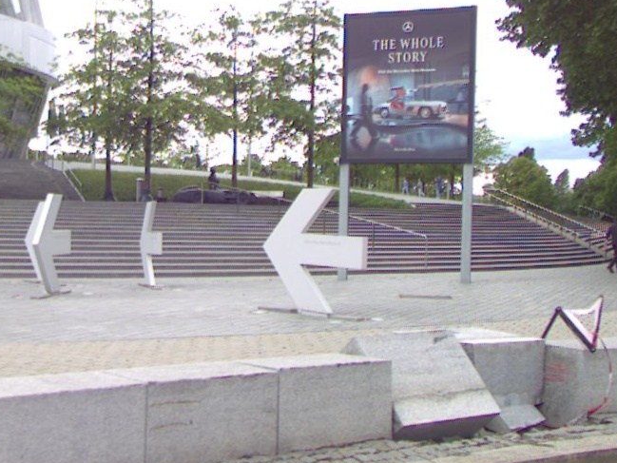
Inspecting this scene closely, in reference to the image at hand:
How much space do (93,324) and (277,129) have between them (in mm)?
37465

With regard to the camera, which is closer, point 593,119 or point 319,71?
point 319,71

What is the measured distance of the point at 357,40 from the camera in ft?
79.7

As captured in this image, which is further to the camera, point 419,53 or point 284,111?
point 284,111

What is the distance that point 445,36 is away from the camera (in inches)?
940

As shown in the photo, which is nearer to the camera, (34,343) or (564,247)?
(34,343)

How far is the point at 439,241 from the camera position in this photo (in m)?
36.5

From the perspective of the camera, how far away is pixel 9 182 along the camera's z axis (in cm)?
5134

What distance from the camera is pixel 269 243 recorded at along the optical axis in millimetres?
14668

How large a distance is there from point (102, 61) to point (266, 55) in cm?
1037

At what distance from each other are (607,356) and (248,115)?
38.9m

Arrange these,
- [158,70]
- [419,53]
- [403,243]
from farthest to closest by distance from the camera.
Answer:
1. [158,70]
2. [403,243]
3. [419,53]

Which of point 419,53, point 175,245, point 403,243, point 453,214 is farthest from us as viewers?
point 453,214

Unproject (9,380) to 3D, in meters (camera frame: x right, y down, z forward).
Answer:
(-2.35, 1.15, 7.20)

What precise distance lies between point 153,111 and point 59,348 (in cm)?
2985

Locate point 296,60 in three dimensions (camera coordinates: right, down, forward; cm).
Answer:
(-70, -785, 4623)

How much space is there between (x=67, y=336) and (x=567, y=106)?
3629 centimetres

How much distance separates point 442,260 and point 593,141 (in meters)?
21.9

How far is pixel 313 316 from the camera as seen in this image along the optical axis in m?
13.4

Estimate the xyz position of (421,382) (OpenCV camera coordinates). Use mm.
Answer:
(739, 1000, 6833)

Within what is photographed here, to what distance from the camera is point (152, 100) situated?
3948 cm

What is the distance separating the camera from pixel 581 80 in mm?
38560

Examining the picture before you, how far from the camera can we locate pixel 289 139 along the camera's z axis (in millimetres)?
46491
